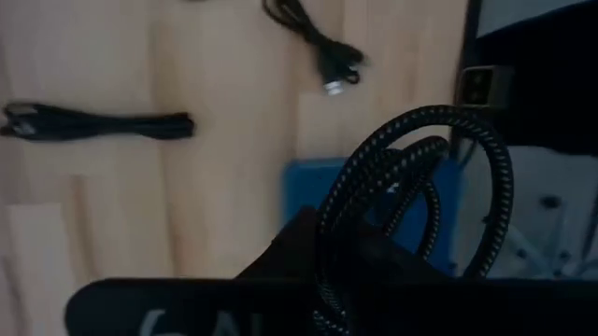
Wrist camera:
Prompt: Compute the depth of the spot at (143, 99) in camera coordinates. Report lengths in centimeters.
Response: ~27.9 cm

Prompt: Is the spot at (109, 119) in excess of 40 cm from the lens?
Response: no

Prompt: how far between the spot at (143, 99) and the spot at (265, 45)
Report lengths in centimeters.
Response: ~12.7 cm

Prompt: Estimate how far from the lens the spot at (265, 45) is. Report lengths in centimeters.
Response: ~29.7 cm

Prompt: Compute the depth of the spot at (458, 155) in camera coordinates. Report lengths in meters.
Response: ~0.387 m

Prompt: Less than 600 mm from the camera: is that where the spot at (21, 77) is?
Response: yes

